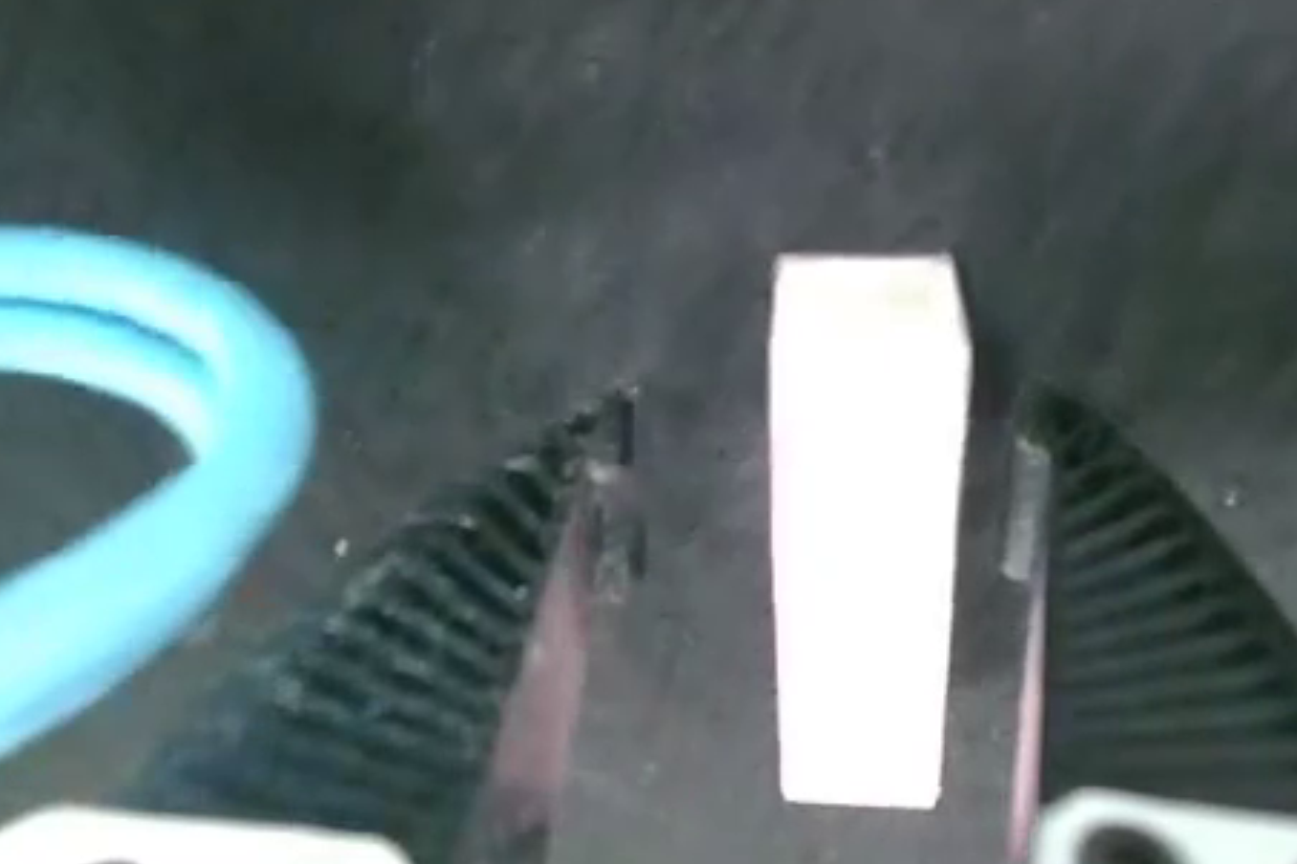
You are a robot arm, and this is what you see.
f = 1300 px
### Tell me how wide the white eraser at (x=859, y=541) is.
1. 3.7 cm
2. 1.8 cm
2

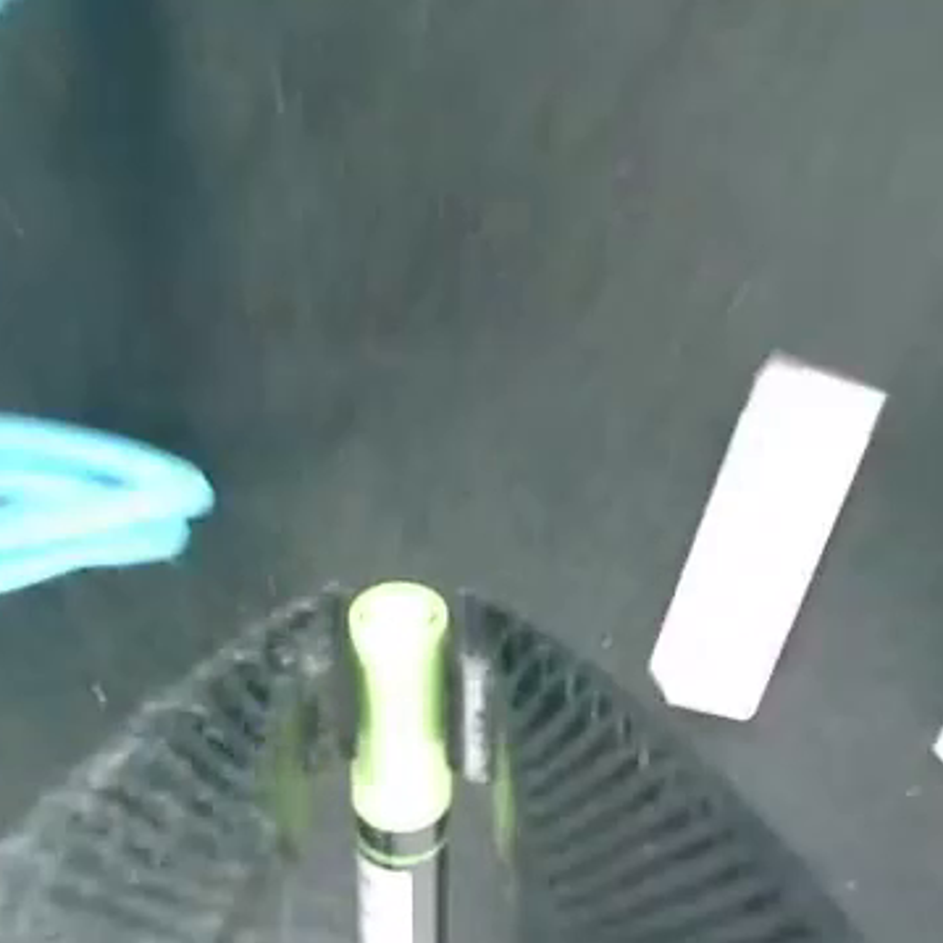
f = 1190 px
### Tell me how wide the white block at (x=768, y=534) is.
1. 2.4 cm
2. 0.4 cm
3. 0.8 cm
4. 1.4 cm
1

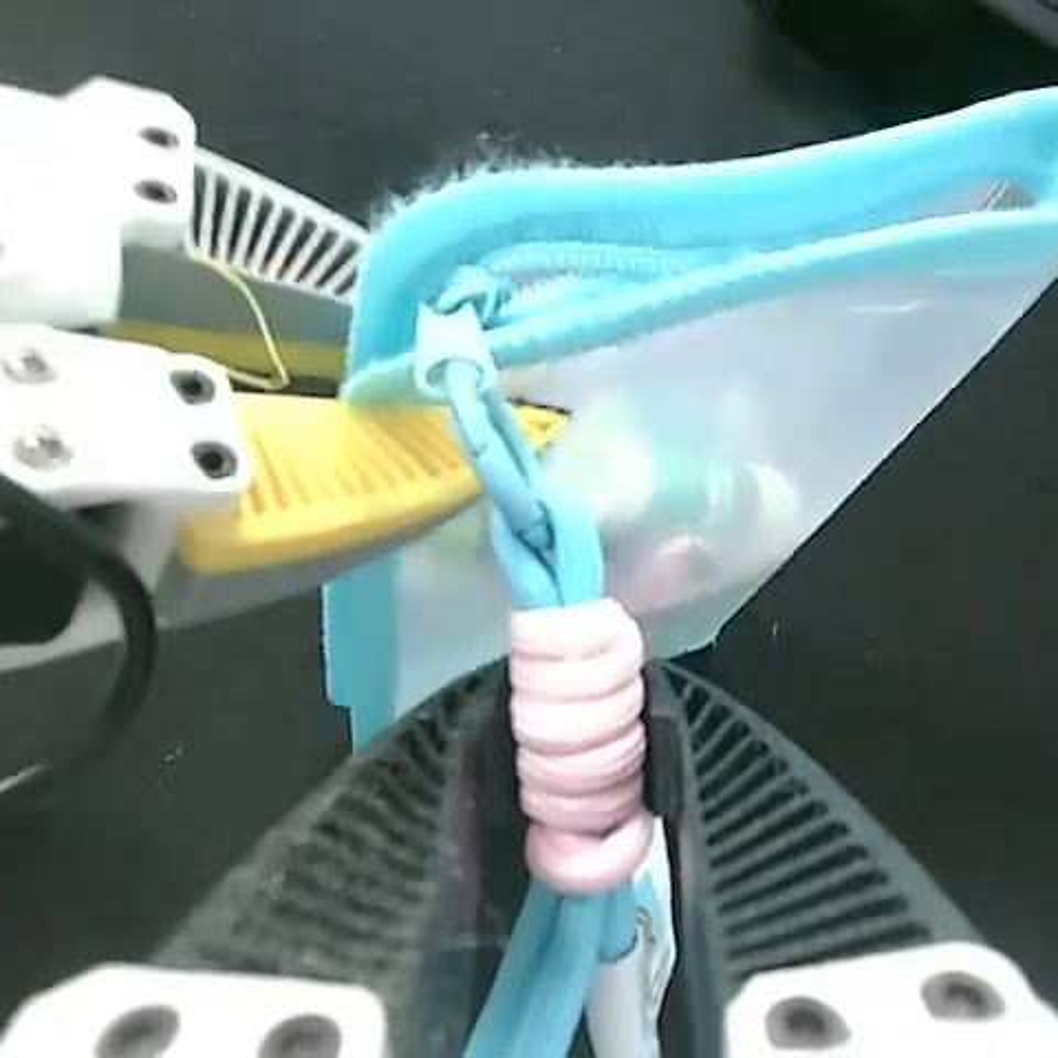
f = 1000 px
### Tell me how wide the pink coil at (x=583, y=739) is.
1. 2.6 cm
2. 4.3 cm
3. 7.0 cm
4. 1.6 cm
4

